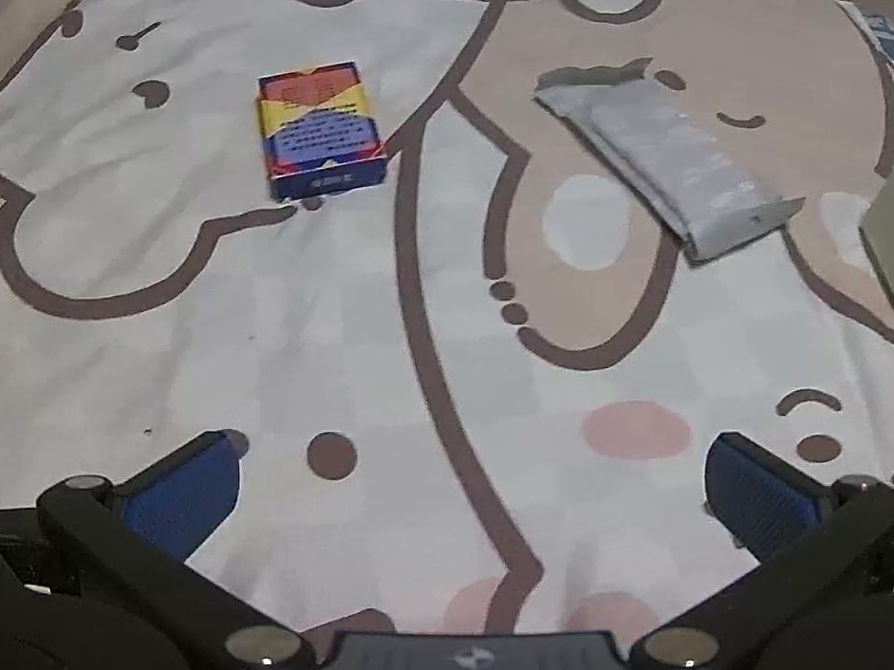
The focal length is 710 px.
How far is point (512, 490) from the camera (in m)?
0.268
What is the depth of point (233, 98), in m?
0.394
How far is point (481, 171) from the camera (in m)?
0.372
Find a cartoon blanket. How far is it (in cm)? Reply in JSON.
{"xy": [471, 380], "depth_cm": 29.7}
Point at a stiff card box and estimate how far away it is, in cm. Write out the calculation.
Pixel: (323, 144)
Edge pixels: (263, 141), (373, 119)
Apparent size = √((373 − 263)² + (141 − 119)²) = 112 px
Physical size ≈ 6.0 cm
Depth = focal length × physical size ÷ apparent size = 710 × 6.0 ÷ 112 = 38.0 cm
